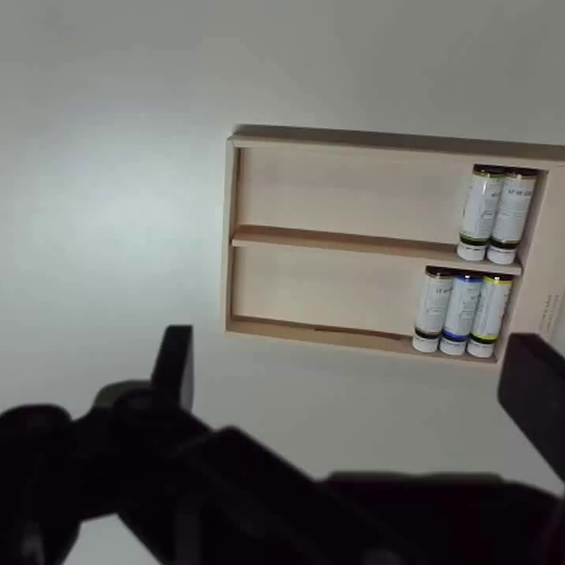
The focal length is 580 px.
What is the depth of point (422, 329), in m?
0.517
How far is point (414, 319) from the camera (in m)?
0.527
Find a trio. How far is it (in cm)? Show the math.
Location: (462, 312)
Opposite edges: (418, 308), (502, 317)
Size in pixels = √((502 - 418)² + (317 - 308)²) = 84 px
True size ≈ 7.1 cm
Distance from the camera = focal length · true size / size in pixels = 580 · 7.1 / 84 = 49.0 cm
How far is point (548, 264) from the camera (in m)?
0.471
